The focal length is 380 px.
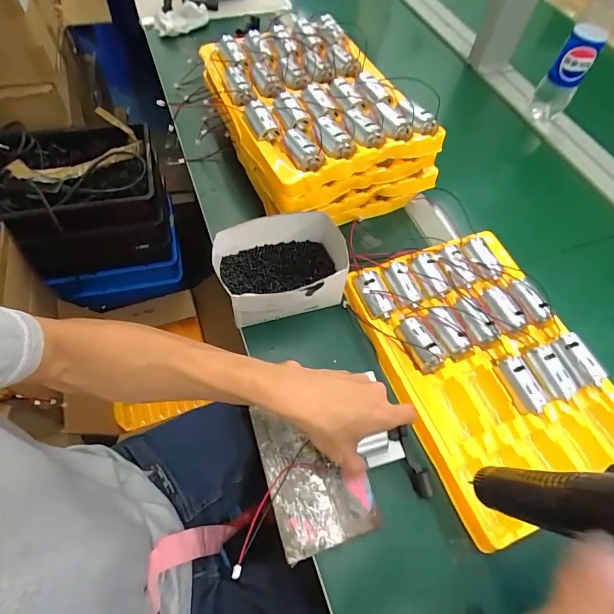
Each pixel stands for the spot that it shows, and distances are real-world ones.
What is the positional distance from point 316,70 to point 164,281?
2.413 ft

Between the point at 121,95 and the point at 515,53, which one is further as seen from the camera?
the point at 121,95

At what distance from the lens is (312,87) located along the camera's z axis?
51.2cm

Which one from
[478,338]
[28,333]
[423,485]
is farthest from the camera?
[478,338]

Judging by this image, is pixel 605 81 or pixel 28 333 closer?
pixel 28 333

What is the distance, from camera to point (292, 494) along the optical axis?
0.381 metres

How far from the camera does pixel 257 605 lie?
47.3cm

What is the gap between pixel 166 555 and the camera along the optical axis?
42.4 cm

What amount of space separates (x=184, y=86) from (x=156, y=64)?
0.103m

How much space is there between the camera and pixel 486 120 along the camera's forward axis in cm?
85.2

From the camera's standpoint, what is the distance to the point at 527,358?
0.456 m

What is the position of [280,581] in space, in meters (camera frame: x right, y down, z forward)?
(-0.034, 0.348, 0.495)

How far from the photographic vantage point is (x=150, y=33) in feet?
2.441

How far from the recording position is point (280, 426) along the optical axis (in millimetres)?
410

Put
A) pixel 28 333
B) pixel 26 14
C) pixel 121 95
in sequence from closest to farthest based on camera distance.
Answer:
1. pixel 28 333
2. pixel 26 14
3. pixel 121 95

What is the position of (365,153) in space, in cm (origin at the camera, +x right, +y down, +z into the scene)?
(7.0, -18.4, 45.5)

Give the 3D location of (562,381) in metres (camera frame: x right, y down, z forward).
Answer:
(0.288, 0.084, 0.436)

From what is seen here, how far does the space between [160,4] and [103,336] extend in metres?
0.841

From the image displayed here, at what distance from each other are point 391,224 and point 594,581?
49.3 cm

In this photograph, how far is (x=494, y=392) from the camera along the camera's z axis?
446 millimetres

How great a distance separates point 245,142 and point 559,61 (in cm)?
58.1

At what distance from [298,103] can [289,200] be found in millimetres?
141

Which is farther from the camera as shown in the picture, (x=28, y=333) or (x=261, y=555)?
(x=261, y=555)
